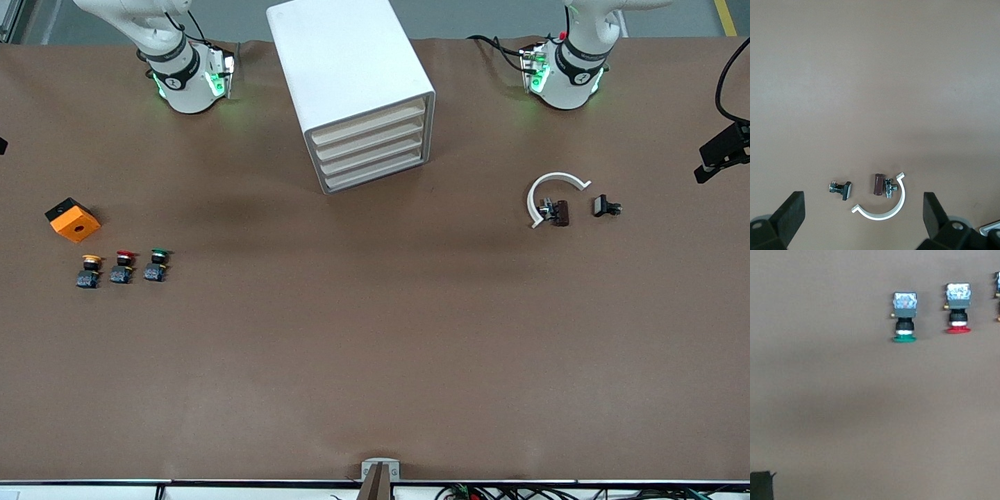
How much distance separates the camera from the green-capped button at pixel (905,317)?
About 62.5 cm
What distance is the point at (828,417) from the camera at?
About 70.4 cm
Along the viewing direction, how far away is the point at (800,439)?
About 71.9 cm
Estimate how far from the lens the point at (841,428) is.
About 70.6 cm
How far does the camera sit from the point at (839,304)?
About 65.3 cm
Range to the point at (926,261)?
About 62.0 cm
